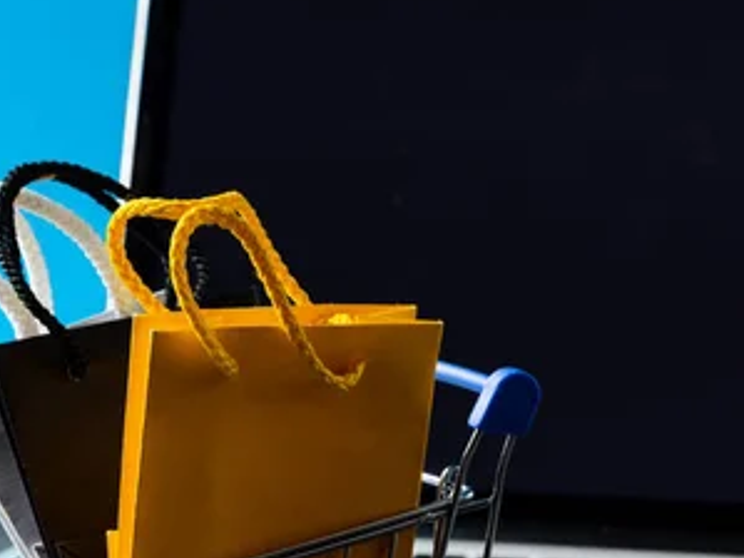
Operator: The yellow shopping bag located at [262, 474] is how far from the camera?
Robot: About 67.9 cm.
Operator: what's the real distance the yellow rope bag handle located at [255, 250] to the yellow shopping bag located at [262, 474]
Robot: About 5.0 cm.
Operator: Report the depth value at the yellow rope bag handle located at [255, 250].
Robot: About 67.6 cm.
